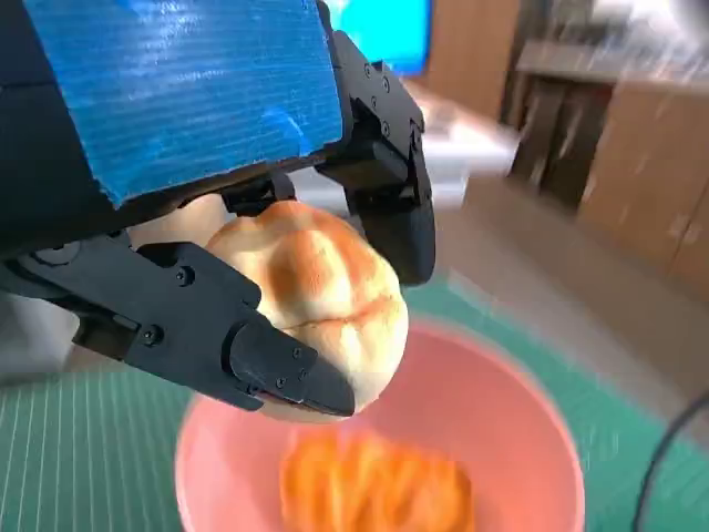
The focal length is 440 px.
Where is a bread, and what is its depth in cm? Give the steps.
Pixel: (360, 482)
Endpoints: (280, 480), (469, 480)
Size in the image = 469 - 280 = 189 px
True size ≈ 10.1 cm
Depth = focal length × true size / size in the image = 440 × 10.1 / 189 = 23.5 cm
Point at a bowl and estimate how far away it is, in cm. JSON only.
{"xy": [459, 399], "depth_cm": 26.8}
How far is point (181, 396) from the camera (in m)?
0.364
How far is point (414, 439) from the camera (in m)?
0.279
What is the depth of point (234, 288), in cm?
8.9
